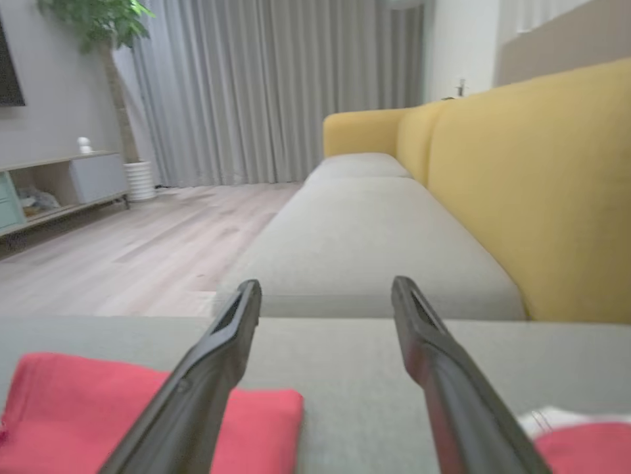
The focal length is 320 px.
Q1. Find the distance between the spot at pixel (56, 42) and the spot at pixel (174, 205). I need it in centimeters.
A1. Roughly 150.0cm in a straight line.

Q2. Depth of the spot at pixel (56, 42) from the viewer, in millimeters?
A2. I'd say 2576mm.

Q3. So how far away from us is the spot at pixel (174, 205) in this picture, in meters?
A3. Looks like 2.890m.

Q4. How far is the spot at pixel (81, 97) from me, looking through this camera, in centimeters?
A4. About 279.4cm from the camera.

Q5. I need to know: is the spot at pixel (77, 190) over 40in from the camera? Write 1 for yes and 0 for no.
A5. 1

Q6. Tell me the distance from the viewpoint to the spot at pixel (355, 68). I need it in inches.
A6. 130.9in from the camera.

